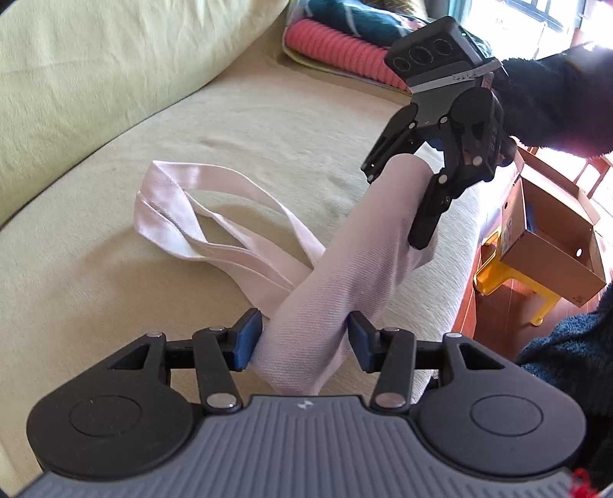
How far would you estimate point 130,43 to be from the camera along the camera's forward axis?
300 mm

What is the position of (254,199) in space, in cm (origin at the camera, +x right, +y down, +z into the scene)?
(-5.0, -4.8, 27.0)

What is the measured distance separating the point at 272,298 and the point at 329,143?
9.26 inches

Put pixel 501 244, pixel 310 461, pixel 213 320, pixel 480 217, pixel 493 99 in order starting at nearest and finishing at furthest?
pixel 310 461 < pixel 493 99 < pixel 213 320 < pixel 480 217 < pixel 501 244

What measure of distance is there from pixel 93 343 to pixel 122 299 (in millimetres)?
50

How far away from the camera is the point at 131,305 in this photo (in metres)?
0.214

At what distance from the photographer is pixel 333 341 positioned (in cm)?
14.2

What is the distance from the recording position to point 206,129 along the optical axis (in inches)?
14.74

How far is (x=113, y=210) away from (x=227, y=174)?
0.151m

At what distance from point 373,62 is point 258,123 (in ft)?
1.129

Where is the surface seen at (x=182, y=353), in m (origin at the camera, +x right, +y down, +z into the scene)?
(-0.044, 0.037, 0.090)

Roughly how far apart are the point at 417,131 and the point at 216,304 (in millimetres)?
214

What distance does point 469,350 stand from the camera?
0.264 feet

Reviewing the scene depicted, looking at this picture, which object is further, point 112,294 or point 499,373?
point 112,294

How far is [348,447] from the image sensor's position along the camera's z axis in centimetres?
4.6

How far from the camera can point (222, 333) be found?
0.103 metres

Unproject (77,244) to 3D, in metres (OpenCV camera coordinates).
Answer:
(-0.259, -0.006, 0.247)

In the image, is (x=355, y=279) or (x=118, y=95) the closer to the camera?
(x=355, y=279)

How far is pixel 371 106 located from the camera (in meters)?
0.456

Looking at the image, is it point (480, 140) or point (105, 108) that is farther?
point (105, 108)

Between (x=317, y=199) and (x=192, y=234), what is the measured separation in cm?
12.7

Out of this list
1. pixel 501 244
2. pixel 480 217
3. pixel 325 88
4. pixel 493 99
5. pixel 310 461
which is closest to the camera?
pixel 310 461

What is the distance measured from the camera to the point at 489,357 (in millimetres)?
70
